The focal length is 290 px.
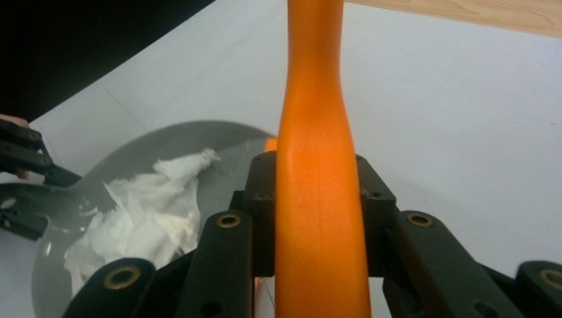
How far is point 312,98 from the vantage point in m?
0.09

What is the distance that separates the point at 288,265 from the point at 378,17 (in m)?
0.35

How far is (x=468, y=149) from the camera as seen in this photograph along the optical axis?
208mm

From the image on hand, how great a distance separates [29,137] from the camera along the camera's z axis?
8.94 inches

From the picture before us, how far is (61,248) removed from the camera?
0.705 ft

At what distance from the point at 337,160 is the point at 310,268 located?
0.03 meters

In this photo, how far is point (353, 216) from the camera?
0.07 metres

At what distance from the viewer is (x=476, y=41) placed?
27.1cm

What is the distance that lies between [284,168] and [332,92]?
0.03 m

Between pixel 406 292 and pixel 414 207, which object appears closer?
pixel 406 292

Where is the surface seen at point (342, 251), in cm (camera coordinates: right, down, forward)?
(1.5, 2.2, 6.9)

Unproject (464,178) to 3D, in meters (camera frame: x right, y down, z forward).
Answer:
(0.127, 0.013, 0.196)

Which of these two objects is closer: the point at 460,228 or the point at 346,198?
the point at 346,198

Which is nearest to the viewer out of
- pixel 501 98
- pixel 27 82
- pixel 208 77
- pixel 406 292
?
pixel 406 292

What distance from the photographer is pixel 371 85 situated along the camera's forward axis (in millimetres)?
272

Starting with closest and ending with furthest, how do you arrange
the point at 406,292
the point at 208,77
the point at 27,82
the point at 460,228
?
the point at 406,292
the point at 460,228
the point at 208,77
the point at 27,82

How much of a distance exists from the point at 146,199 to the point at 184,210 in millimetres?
31

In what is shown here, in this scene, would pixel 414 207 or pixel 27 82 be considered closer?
pixel 414 207

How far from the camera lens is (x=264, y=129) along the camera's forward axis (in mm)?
274

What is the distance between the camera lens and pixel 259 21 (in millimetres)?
402

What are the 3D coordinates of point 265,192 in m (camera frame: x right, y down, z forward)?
(-0.004, 0.009, 0.081)

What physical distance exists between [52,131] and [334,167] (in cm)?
41.6

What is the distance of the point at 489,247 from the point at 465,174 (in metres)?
0.05
